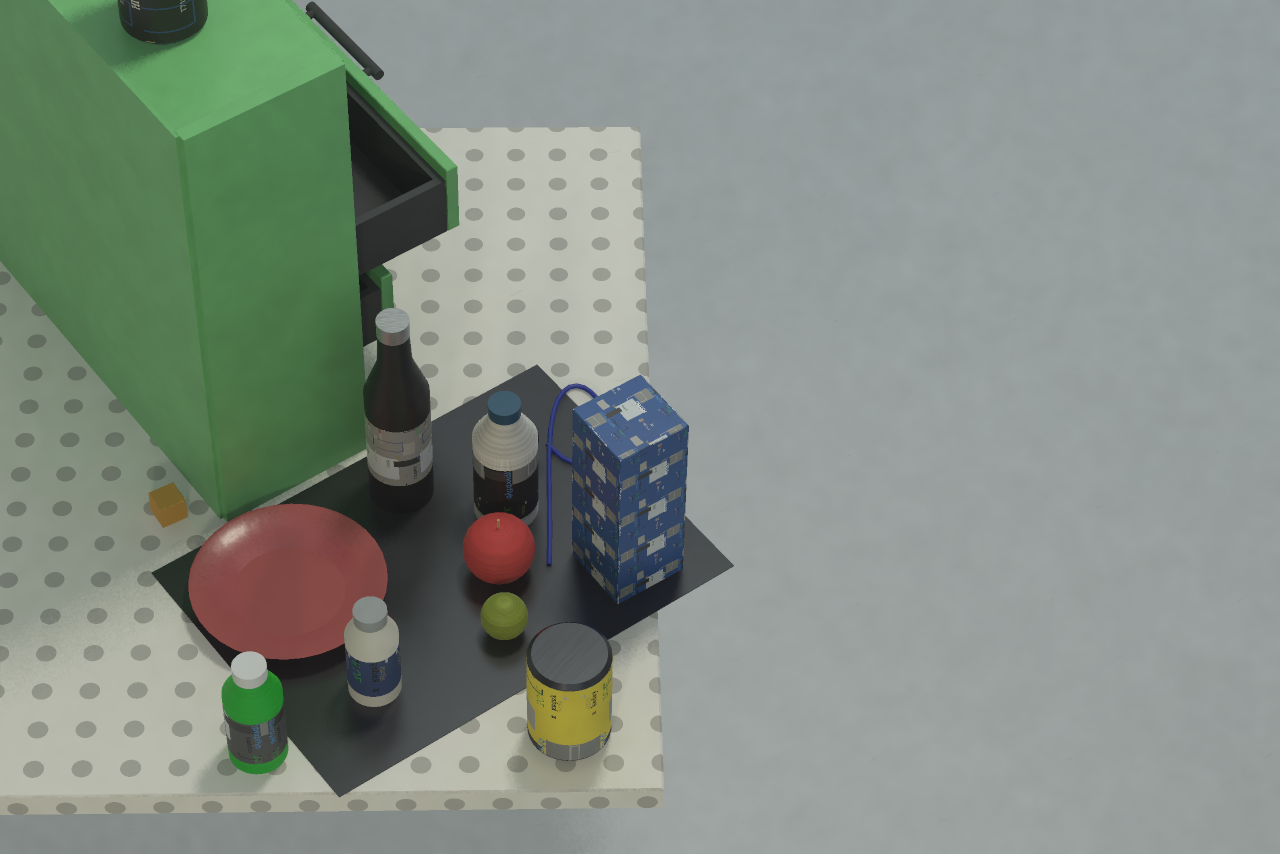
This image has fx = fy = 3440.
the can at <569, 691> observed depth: 2.92 meters.
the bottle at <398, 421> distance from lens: 3.08 meters.
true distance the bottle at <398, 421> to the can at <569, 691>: 0.32 meters.
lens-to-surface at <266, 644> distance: 3.06 meters.
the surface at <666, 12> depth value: 4.85 meters.
